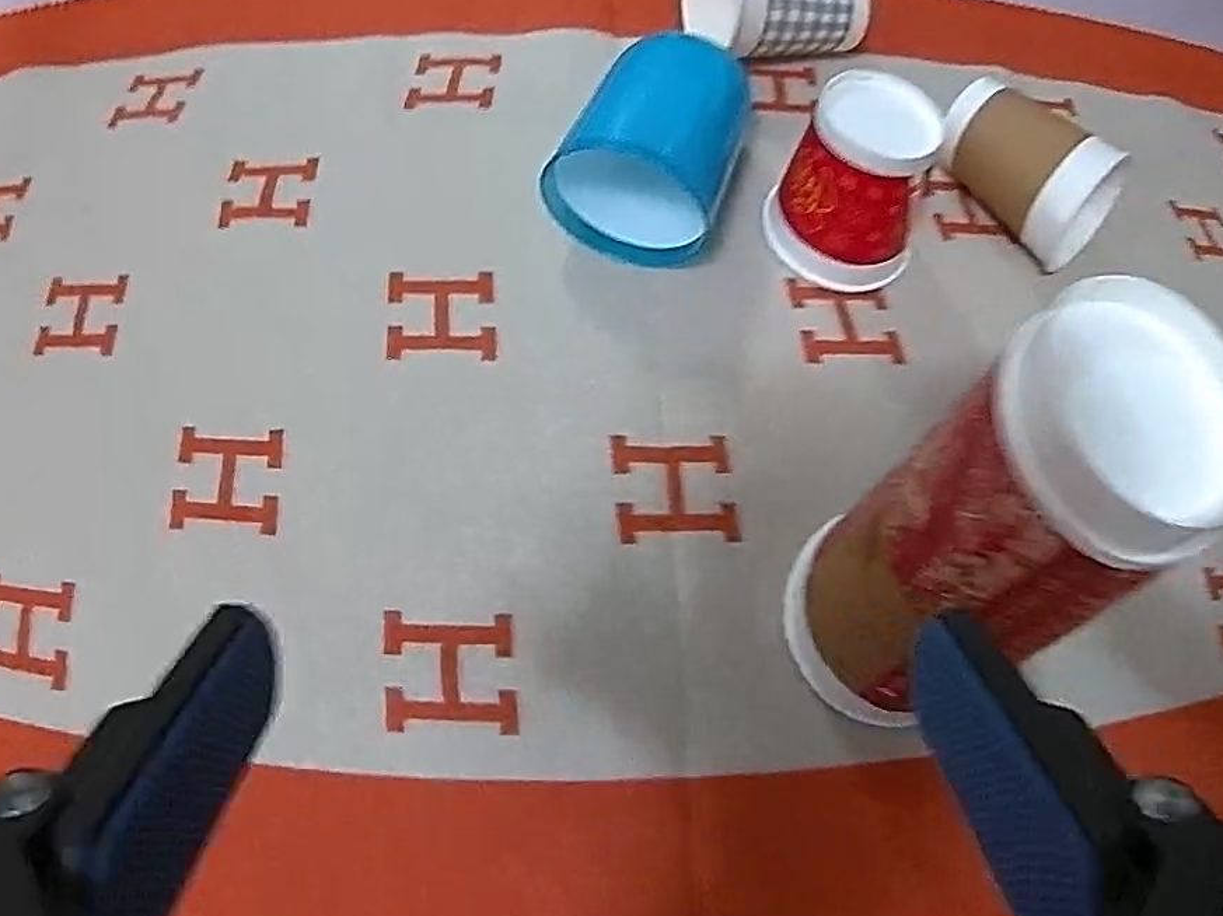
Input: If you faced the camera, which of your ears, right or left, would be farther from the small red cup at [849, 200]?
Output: Right
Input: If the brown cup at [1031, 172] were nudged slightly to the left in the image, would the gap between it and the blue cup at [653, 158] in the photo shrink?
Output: Yes
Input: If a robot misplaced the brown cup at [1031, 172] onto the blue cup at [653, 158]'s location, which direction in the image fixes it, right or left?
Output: Right
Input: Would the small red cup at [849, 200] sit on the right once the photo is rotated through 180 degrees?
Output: No
